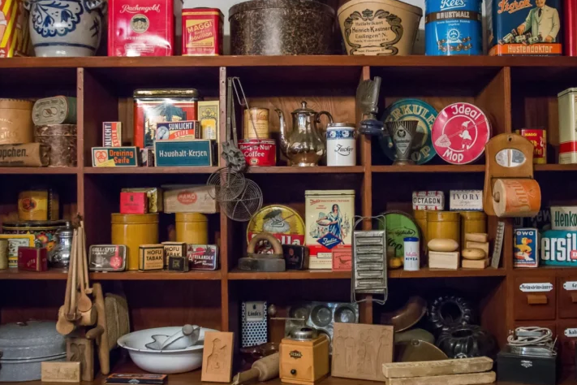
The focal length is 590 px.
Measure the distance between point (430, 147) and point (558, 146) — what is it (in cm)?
68

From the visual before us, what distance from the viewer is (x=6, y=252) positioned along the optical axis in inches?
105

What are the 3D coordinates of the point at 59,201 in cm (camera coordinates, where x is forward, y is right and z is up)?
(297, -114, -5)

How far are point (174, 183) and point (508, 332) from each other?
168 centimetres

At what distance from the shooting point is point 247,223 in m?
2.96

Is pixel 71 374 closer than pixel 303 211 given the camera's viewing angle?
Yes

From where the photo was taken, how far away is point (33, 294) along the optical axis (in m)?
3.01

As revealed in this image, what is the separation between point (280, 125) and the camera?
294 cm

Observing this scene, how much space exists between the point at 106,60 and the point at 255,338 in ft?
4.76

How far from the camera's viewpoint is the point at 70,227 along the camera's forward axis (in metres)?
2.68

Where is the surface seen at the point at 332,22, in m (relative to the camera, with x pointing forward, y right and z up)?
(2.68, 0.20, 0.78)

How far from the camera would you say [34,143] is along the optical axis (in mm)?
2607

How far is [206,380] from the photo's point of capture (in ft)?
8.10

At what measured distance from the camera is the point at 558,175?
2921 millimetres

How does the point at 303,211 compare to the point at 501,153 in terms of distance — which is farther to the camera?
the point at 303,211

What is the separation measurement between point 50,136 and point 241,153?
34.1 inches

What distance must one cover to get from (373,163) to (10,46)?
1.75 meters

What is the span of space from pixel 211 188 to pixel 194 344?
69cm

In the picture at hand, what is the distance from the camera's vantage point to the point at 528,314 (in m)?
2.54

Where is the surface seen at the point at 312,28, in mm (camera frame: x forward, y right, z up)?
(2595, 108, 727)
